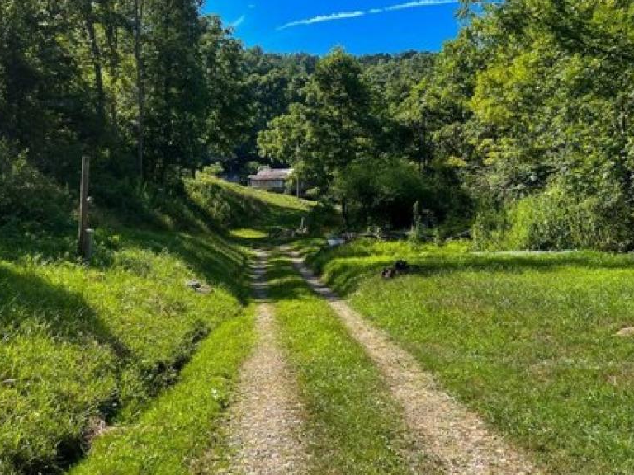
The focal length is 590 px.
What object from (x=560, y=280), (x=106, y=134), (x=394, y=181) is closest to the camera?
(x=560, y=280)

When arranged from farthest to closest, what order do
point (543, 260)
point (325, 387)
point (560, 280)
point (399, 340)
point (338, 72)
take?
point (338, 72) → point (543, 260) → point (560, 280) → point (399, 340) → point (325, 387)

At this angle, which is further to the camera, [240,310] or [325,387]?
[240,310]

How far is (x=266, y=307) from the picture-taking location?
58.5 ft

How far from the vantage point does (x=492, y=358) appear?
397 inches

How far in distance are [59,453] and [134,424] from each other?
119 centimetres

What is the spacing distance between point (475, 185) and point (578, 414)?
33.8 metres

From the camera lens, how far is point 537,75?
26.5 metres

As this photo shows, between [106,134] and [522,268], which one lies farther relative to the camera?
[106,134]

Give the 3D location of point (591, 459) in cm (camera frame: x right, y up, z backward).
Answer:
(286, -232, -596)

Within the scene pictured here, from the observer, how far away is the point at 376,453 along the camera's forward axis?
21.2 feet

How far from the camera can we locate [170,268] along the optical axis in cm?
1850

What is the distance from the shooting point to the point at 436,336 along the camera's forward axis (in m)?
12.2

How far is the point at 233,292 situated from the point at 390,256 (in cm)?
848

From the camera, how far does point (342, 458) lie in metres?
6.40

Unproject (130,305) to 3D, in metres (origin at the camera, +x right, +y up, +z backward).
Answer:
(-3.95, -1.45, -13.05)

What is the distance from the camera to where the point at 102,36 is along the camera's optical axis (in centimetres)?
4051

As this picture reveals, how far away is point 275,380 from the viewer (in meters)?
9.77

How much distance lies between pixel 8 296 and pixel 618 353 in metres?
10.3

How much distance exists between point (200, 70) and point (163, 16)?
437cm

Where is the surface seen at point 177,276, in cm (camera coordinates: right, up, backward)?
(-409, -116, -1797)

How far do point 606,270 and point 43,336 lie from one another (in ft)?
48.9
